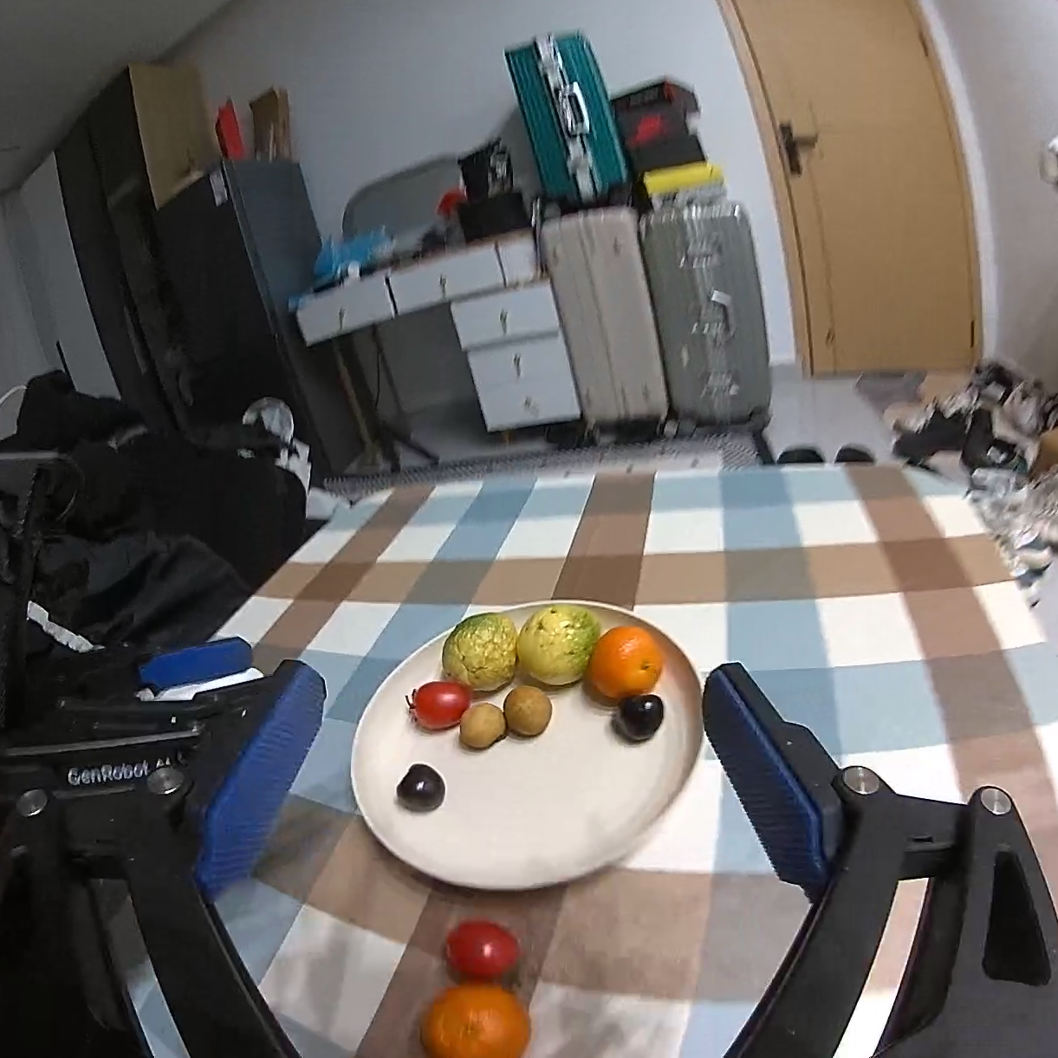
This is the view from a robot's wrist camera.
Out of the cream plate @ 532,834 and the red tomato @ 438,704, which is closer in?
The cream plate.
What's the distance to the paler yellow fruit @ 558,645 from the camera position?
About 0.291 m.
To pick up the orange @ 625,662, how wide is it across?
About 0.039 m.
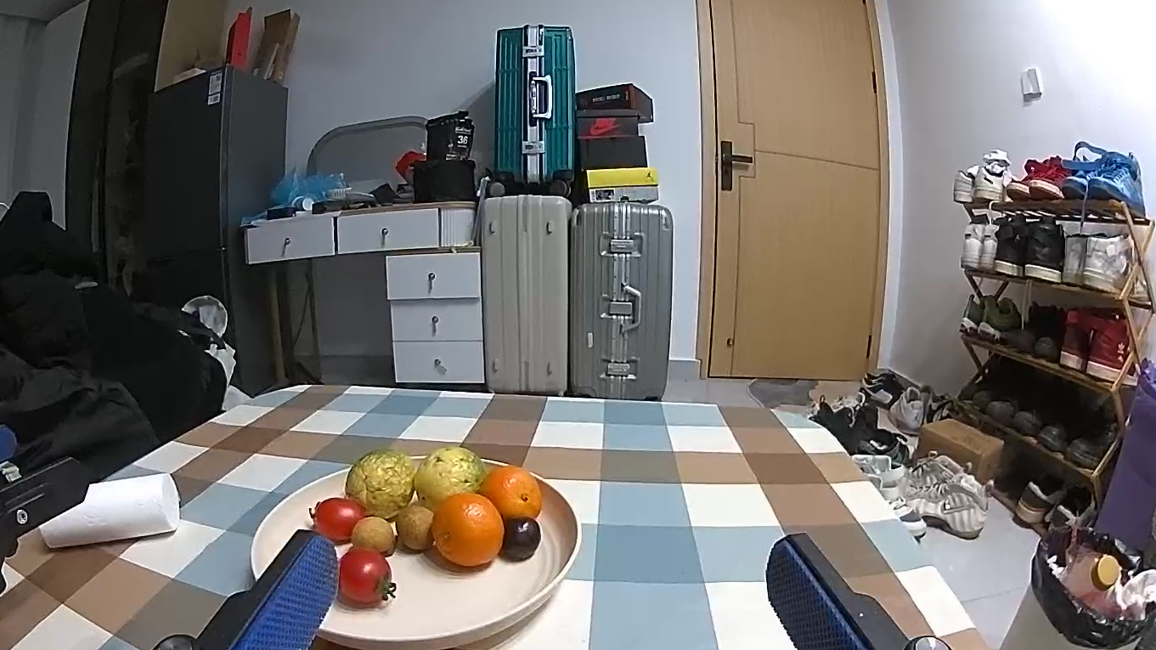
Out of the tomato @ 364,576 and the checked counter @ 638,546, which is closer in?
The tomato.
What's the distance to the paper roll @ 111,510 from the camera position?
About 0.263 m.
To pick up the fruit @ 442,507, how wide is it across?
About 0.041 m.
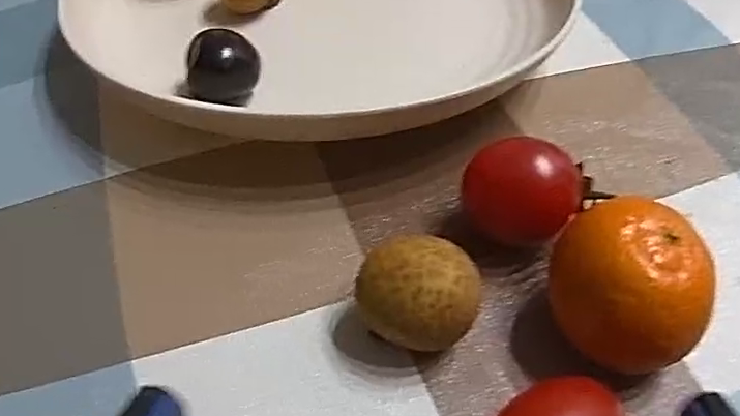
What's the distance to the brownish fruit @ 418,292 from the camera position?
About 0.133 m.
To pick up the brownish fruit @ 418,292, how wide is it across?
About 0.027 m.
